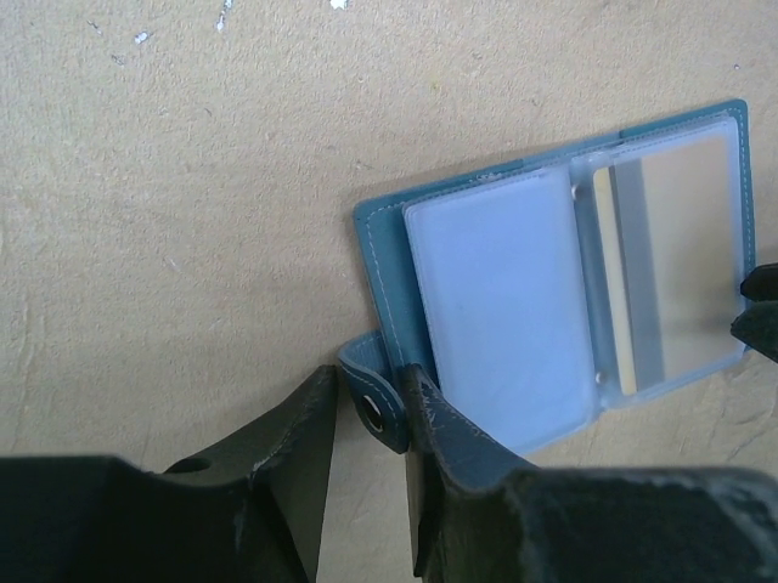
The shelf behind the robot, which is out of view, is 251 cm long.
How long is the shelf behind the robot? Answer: The shelf behind the robot is 251 cm long.
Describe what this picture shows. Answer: A blue stitched card wallet with clear plastic sleeves lies open on a rough beige surface, with dark gripper parts at the edges of the view.
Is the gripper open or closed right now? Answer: The gripper is closed on the wallet's tab.
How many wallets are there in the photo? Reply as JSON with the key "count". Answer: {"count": 1}
how far is the silver-grey credit card at pixel (670, 255) away from the gripper tips
Roughly is fine. Tell me briefly. Answer: Looks like 12 centimeters.
